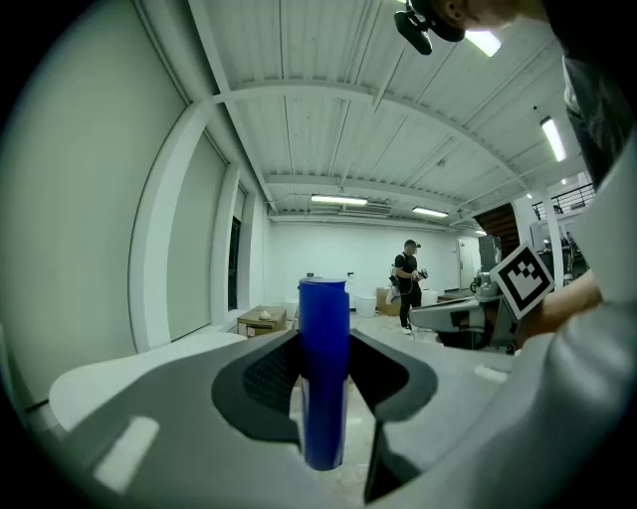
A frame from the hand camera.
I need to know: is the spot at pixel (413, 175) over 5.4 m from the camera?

no

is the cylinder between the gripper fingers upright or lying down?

upright

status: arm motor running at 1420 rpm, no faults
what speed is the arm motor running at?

the arm motor is running at 1420 rpm.

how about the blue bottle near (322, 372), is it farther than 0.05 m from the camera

yes

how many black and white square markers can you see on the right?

one

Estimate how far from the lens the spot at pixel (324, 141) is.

around 1.79 m

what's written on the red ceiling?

the ceiling is white, not red

